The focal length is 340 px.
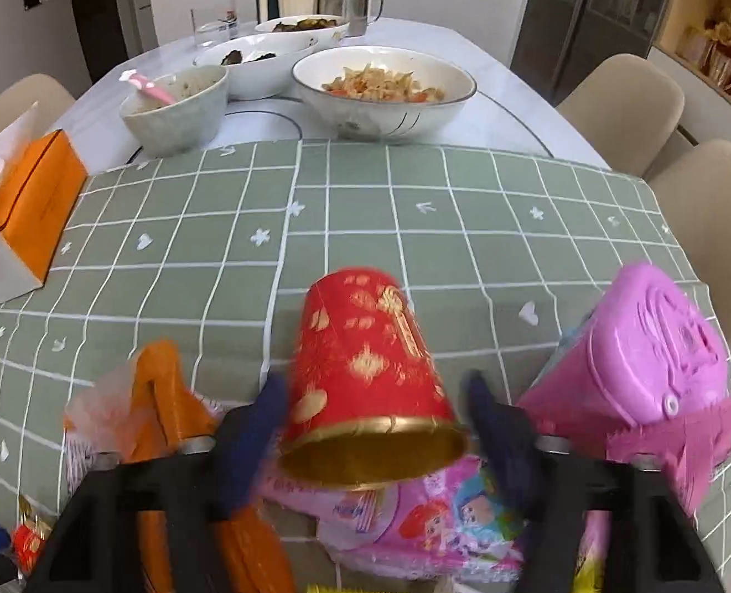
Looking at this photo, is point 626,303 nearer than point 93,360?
Yes

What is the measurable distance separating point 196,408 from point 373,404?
8.2 cm

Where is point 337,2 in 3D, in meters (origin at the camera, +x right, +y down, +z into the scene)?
(-0.057, -0.561, 0.473)

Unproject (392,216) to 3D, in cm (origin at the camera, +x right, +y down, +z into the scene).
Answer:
(1.9, -5.9, 24.6)

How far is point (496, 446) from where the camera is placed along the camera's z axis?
0.251ft

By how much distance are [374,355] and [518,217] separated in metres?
0.21

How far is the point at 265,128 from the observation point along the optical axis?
30.8cm

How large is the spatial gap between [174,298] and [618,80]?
3.870 ft

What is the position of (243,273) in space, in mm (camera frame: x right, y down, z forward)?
(-80, -15, 214)

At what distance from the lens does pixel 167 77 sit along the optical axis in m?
0.28

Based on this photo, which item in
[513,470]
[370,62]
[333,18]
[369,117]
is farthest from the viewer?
[333,18]

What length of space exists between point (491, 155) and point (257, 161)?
223mm

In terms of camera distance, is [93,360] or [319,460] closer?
[319,460]

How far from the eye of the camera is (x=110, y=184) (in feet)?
0.87

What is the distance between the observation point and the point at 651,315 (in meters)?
0.10

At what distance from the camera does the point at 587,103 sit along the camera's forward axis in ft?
2.57

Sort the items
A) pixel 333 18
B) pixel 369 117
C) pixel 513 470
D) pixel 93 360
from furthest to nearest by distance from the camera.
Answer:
pixel 333 18 → pixel 369 117 → pixel 93 360 → pixel 513 470

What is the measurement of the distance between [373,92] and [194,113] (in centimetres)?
17.7

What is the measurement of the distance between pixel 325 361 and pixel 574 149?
0.41 metres

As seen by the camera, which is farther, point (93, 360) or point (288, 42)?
point (288, 42)

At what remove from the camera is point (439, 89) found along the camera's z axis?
0.30 metres

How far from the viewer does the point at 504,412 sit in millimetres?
87

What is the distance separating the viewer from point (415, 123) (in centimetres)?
27.2
